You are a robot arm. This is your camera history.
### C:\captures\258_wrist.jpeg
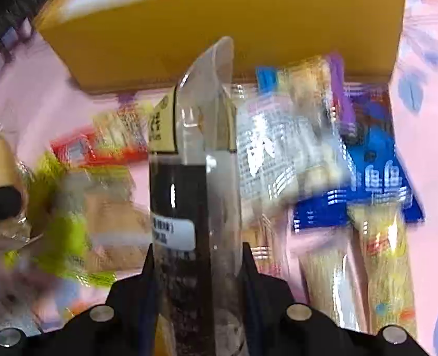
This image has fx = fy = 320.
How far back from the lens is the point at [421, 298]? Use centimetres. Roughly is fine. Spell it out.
eighteen centimetres
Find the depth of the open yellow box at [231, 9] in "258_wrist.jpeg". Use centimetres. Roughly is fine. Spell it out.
twenty-one centimetres
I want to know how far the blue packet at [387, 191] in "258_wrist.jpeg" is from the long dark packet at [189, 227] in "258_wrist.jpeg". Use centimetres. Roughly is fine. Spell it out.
sixteen centimetres
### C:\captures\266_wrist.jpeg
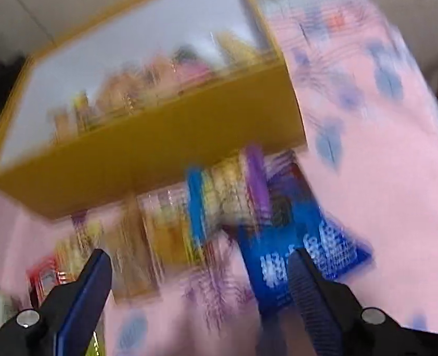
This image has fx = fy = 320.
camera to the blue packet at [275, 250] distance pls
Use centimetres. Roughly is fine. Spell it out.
twenty-four centimetres
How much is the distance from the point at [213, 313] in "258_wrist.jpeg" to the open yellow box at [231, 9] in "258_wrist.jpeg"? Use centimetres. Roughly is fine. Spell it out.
twenty-one centimetres
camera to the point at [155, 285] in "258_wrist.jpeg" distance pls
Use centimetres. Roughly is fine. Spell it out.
ten centimetres
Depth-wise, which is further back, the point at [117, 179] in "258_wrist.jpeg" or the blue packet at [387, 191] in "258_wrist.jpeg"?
the point at [117, 179] in "258_wrist.jpeg"
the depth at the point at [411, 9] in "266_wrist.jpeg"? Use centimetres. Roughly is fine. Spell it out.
forty-six centimetres
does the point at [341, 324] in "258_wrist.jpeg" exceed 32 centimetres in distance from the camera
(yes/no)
no
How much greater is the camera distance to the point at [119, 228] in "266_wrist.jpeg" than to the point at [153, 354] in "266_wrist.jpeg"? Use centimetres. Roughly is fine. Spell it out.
four centimetres
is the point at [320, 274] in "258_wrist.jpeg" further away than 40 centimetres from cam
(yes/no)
no
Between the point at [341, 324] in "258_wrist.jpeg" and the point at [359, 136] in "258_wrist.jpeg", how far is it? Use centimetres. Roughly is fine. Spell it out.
thirteen centimetres
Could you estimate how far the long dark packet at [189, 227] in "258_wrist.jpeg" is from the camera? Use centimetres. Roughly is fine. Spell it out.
nine centimetres
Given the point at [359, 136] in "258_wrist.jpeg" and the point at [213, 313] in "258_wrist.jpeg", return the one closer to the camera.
the point at [213, 313] in "258_wrist.jpeg"
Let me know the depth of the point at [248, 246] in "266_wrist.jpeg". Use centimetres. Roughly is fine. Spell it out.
twenty-five centimetres
